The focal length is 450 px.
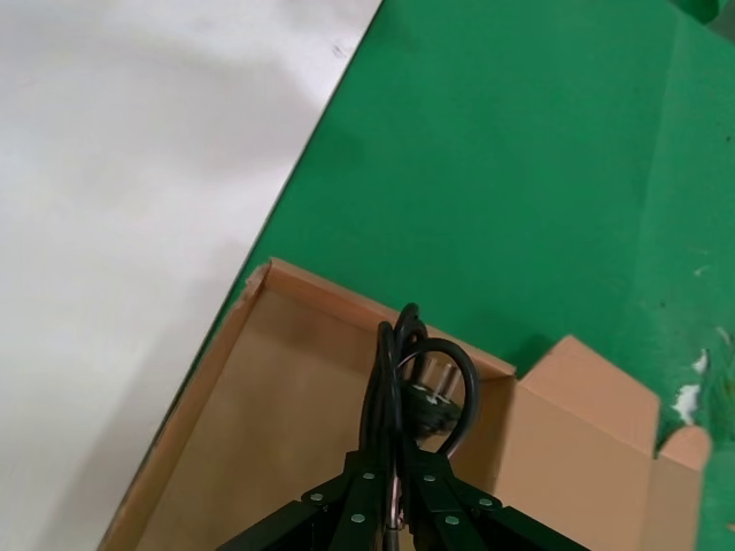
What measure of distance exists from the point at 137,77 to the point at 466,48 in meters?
0.276

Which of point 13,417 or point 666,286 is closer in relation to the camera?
point 13,417

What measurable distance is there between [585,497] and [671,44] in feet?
1.561

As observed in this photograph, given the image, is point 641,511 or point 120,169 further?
point 641,511

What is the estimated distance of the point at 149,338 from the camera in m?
0.283

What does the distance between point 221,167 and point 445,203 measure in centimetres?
17.4

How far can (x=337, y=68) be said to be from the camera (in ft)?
1.199

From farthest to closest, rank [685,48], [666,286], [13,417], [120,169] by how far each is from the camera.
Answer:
1. [685,48]
2. [666,286]
3. [120,169]
4. [13,417]

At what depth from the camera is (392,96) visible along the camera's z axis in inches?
14.68

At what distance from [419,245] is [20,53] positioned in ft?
0.987

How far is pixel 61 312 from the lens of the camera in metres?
0.272

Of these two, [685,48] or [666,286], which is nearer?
[666,286]

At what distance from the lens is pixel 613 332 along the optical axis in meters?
0.383

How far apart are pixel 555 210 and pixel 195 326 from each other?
0.307 metres

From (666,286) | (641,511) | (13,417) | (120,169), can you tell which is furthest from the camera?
(666,286)

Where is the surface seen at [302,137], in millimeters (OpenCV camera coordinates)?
(-51, -108, 344)

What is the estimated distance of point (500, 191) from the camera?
38.2 cm

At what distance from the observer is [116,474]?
0.858ft

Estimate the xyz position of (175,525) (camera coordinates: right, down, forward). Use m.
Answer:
(-0.117, 0.148, 0.267)

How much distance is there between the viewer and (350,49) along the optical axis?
14.68 inches

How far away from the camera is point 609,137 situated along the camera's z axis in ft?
1.407

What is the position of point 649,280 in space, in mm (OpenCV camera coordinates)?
(254, 2, 405)

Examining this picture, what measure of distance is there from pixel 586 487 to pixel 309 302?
0.238 m
